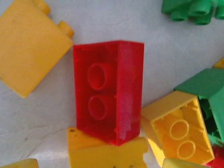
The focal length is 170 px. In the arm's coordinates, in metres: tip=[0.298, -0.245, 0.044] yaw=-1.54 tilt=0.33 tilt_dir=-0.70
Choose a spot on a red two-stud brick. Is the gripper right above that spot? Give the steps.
Red two-stud brick: at (108, 90)
Where the gripper would land: (100, 167)
Error right in the image ≈ 0.003 m
Error up in the image ≈ 0.043 m
Image right, in the arm's axes = (cos(yaw), sin(yaw)) = (cos(-1.54), sin(-1.54)) = (0.031, -1.000)
Image up, in the arm's axes = (-sin(yaw), cos(yaw)) = (1.000, 0.031)
Move = error right × image right + error up × image up = 0.003 × (0.031, -1.000) + 0.043 × (1.000, 0.031) = (0.043, -0.002) m
Goal = tip + move = (0.298, -0.245) + (0.043, -0.002) = (0.341, -0.247) m
Distance to move = √(0.043² + (-0.002)²) = 0.043 m
Lined up (within 0.02 m)? 0.043 ≥ 0.02, so no
